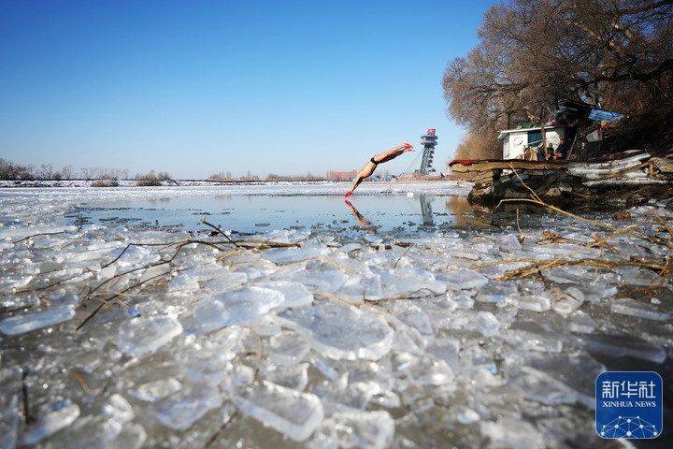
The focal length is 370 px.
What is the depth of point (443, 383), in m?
1.09
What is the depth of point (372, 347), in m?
1.18
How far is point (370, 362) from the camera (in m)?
1.16
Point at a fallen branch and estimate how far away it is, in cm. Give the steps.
Location: (586, 264)
Endpoints: (500, 277), (665, 262)
Span in pixels = √((665 - 500)² + (277 - 262)²) = 166 px
Real span ≈ 72.7 cm
Distance from the camera = focal length × real span / span in pixels = 370 × 72.7 / 166 = 162.0 cm
